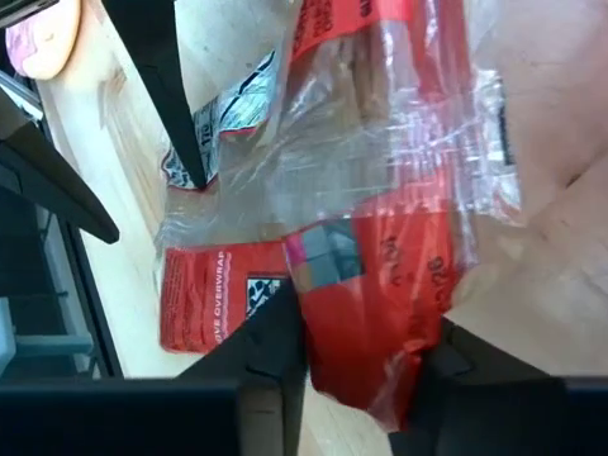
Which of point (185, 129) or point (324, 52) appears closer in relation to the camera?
point (324, 52)

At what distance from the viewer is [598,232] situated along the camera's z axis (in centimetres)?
8.7

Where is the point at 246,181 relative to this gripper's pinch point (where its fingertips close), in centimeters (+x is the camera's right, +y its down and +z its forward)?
(-3.0, -3.4, 2.9)

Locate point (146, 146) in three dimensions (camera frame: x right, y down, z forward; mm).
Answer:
(-80, -41, 208)

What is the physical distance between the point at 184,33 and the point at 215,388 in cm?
19.6

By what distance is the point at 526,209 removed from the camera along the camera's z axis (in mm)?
96

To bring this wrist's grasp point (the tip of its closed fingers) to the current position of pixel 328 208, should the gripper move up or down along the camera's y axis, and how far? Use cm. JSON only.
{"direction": "up", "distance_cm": 2.2}

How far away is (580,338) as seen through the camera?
0.288 ft

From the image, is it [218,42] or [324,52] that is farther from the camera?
[218,42]

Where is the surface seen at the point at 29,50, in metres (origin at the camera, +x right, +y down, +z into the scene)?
(-0.192, -0.124, 0.285)

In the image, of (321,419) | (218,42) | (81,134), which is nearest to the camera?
(321,419)

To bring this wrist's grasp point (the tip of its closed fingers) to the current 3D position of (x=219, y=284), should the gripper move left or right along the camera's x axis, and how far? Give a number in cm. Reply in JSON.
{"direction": "left", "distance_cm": 3.9}

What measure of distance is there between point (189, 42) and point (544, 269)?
0.566 feet

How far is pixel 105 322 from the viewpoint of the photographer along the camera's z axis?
225 mm

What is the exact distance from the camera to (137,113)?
21.6cm

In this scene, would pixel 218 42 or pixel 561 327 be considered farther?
pixel 218 42

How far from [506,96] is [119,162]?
19.7 cm

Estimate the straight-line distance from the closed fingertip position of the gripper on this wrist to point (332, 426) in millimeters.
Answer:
47

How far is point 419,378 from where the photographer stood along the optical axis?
0.069 m

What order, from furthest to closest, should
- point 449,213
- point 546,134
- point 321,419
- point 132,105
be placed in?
point 132,105, point 321,419, point 546,134, point 449,213

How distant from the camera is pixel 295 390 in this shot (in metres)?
0.073

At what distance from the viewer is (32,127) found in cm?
15.3

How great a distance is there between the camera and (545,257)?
93 millimetres

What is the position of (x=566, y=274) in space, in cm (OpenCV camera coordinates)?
(5.8, 1.0, 9.0)

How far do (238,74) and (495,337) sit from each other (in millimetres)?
130

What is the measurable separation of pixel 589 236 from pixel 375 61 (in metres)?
0.059
